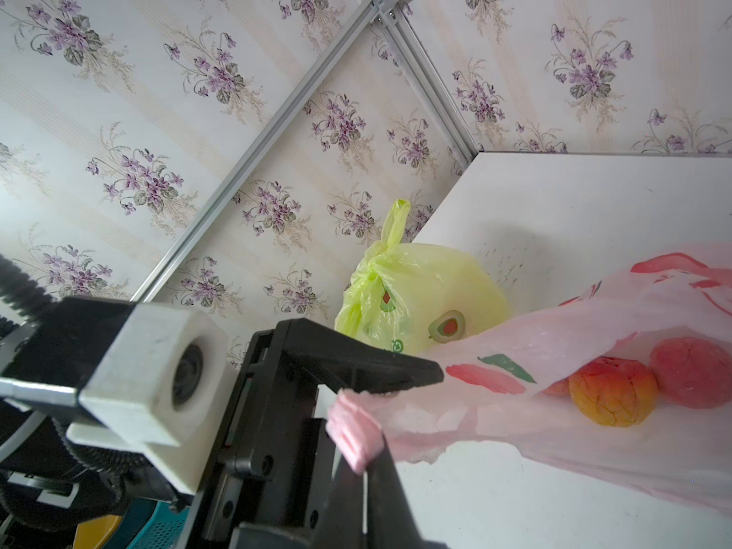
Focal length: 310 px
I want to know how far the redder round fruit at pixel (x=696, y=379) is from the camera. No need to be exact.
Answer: about 27 centimetres
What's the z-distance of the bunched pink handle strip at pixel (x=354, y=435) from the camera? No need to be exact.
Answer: about 9 centimetres
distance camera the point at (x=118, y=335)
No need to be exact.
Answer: about 9 centimetres
